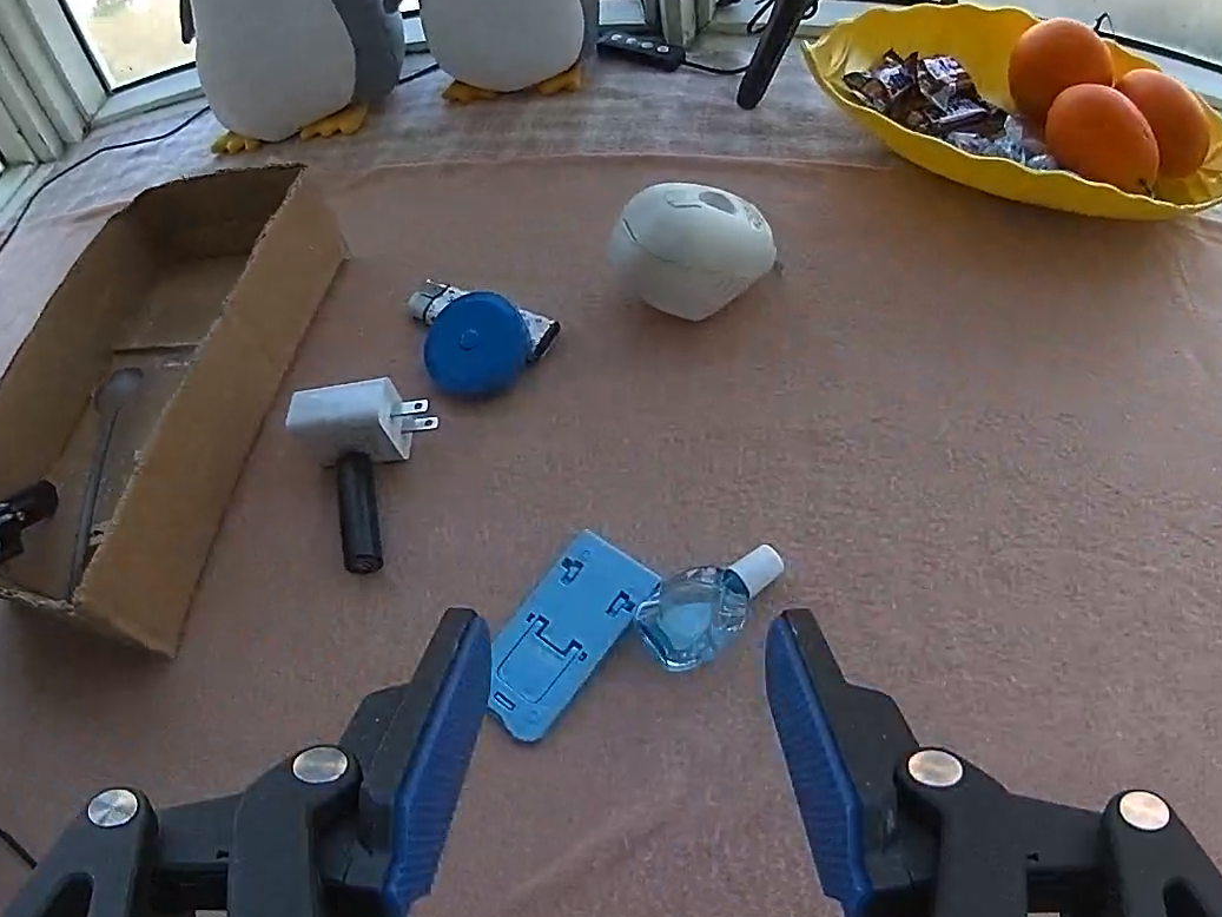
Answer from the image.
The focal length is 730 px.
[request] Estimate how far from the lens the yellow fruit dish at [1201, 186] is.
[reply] Around 31.5 cm.
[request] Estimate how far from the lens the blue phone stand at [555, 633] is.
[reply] Around 25.0 cm.
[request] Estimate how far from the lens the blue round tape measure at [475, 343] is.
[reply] Around 31.5 cm.
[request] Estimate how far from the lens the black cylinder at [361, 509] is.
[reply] Around 28.1 cm.
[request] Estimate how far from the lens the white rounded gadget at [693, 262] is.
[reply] Around 29.2 cm.
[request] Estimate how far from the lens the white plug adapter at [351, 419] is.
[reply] Around 28.2 cm.
